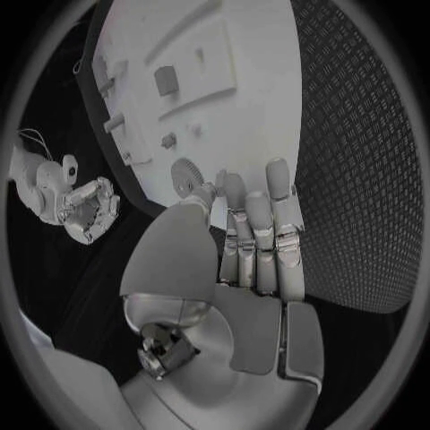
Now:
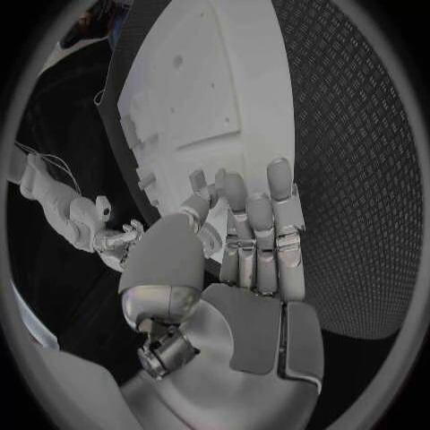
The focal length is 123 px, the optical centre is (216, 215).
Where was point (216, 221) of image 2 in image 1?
[194, 151]
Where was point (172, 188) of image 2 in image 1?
[142, 125]
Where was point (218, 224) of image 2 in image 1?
[197, 154]
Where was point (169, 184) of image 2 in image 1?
[139, 121]
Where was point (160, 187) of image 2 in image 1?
[130, 130]
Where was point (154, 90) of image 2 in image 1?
[128, 15]
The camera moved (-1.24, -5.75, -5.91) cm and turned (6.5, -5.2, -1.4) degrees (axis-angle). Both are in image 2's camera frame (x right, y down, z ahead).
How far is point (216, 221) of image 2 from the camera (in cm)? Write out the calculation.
Match in image 1: (194, 151)
Lens distortion: too large to triangulate
Depth ≈ 21.3 cm
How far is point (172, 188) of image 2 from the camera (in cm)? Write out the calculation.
Match in image 1: (142, 125)
Lens distortion: too large to triangulate
Depth ≈ 24.1 cm
